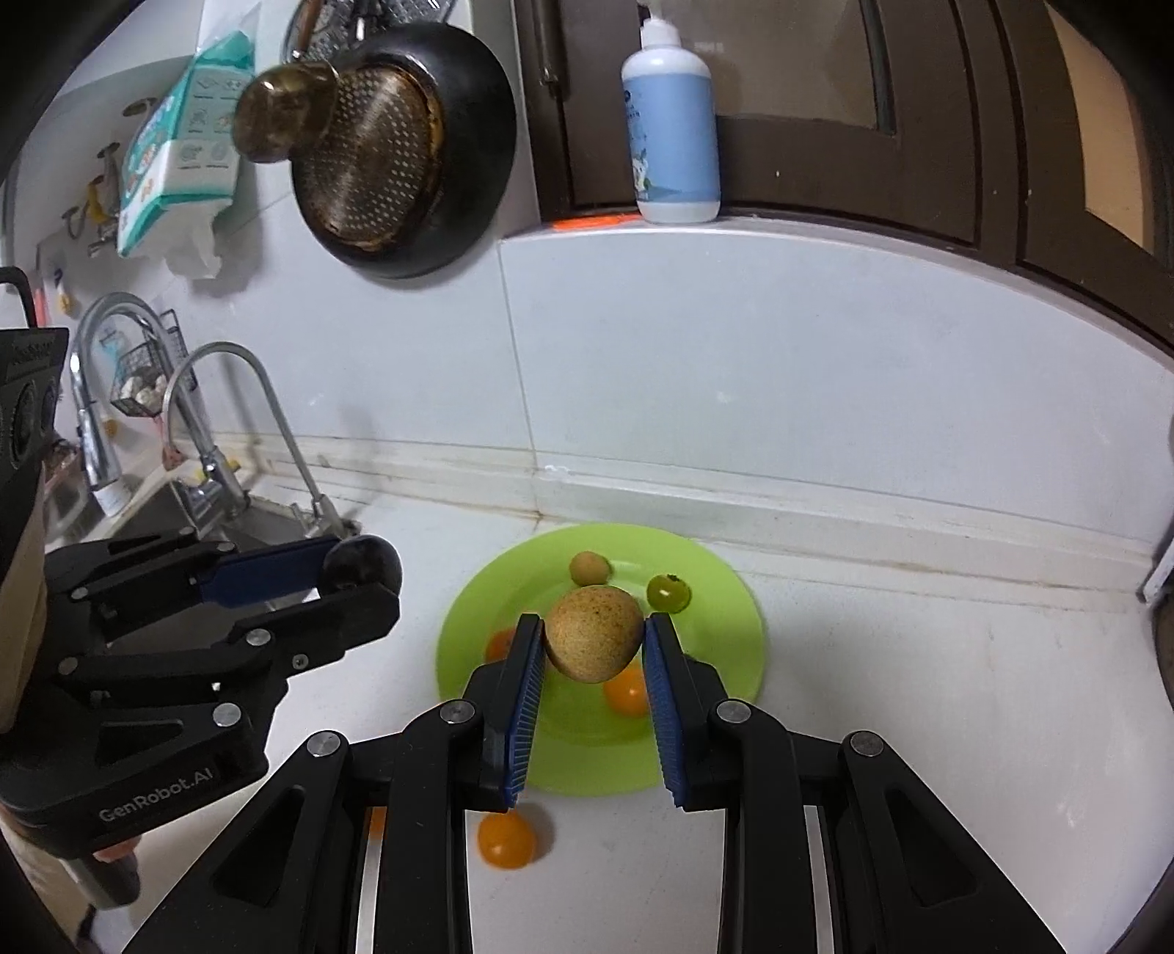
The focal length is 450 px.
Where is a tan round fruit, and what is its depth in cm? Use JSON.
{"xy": [596, 624], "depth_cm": 10.9}
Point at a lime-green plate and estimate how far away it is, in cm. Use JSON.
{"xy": [588, 750], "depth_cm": 23.4}
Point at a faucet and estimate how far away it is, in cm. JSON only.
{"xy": [221, 492], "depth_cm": 49.1}
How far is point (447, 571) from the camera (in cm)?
37.6
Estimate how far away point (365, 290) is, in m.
0.342
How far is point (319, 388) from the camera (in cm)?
44.0
